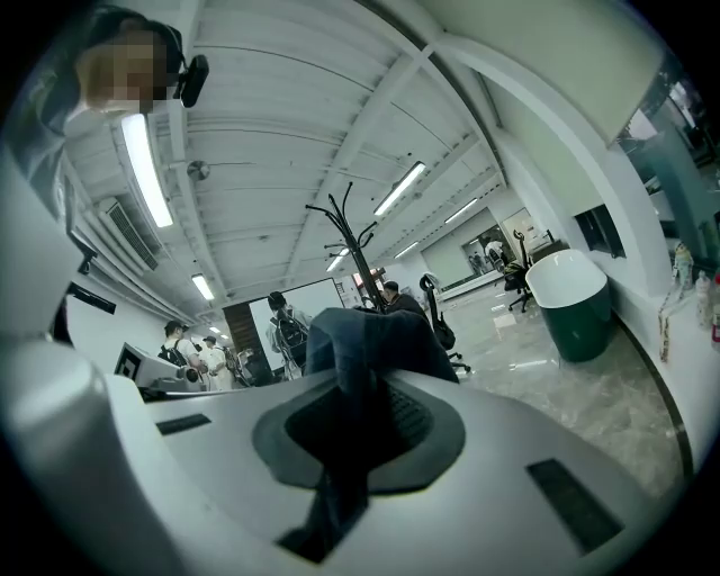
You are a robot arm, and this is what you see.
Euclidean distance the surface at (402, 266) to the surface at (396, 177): 3.06 m.
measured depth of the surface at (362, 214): 3.60 m.
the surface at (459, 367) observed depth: 1.74 m.
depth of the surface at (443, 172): 2.75 m.
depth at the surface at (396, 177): 2.78 m.
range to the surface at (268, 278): 4.59 m.
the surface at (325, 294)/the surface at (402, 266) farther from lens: The surface at (402, 266).
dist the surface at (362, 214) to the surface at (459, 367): 3.32 m.
